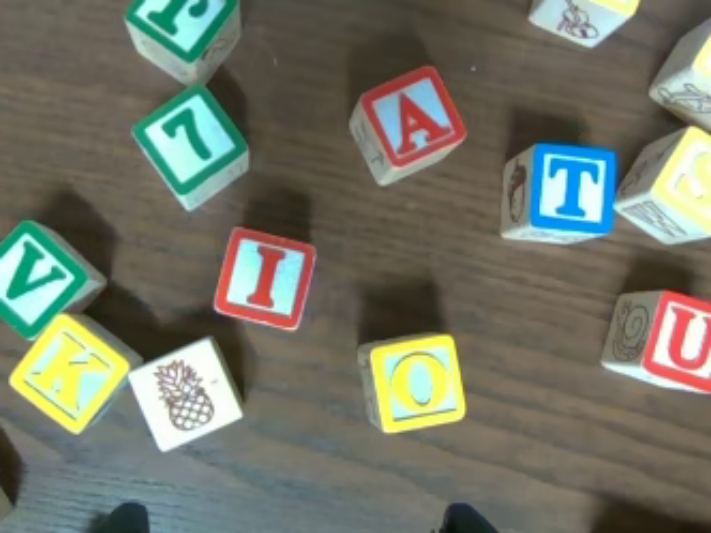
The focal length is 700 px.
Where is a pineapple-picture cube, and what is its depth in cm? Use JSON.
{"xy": [180, 384], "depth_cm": 23.4}
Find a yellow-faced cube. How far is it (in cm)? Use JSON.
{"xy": [407, 364], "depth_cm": 23.8}
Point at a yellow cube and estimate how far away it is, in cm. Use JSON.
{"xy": [684, 187], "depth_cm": 24.6}
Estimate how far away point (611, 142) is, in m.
0.276
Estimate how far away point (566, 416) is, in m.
0.271
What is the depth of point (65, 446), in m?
0.261
